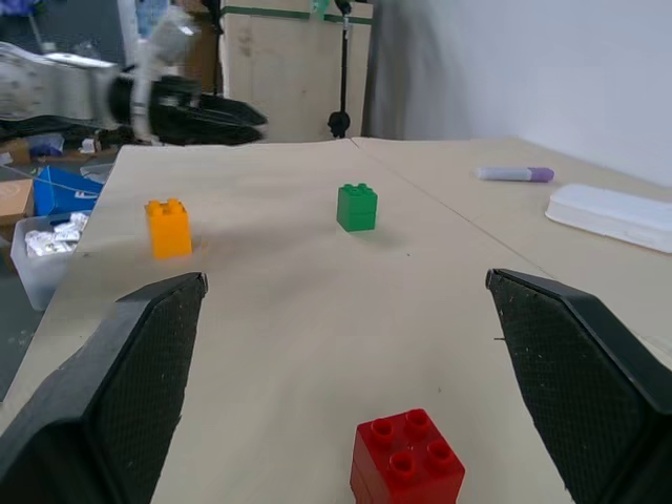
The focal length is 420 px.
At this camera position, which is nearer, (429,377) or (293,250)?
(429,377)

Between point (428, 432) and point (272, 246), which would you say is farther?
point (272, 246)

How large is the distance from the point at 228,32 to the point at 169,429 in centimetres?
123.9

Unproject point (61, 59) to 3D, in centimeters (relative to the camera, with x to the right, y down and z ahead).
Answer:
(-22.0, -15.6, 33.8)

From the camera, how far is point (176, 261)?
0.346m

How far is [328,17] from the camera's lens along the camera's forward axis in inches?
45.38

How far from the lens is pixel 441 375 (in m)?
0.239

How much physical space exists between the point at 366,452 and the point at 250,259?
8.79 inches

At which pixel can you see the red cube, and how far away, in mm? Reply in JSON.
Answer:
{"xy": [408, 460], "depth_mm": 150}

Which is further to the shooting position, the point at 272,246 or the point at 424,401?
the point at 272,246

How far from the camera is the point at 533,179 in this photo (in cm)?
60.4

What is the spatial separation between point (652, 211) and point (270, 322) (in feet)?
1.401

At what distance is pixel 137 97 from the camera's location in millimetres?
340

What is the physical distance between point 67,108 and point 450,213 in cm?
38.6

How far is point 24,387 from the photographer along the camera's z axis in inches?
8.56

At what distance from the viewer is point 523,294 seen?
88mm

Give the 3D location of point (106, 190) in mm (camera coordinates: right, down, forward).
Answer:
(-263, -70, 486)

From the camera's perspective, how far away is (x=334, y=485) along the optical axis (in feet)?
0.582
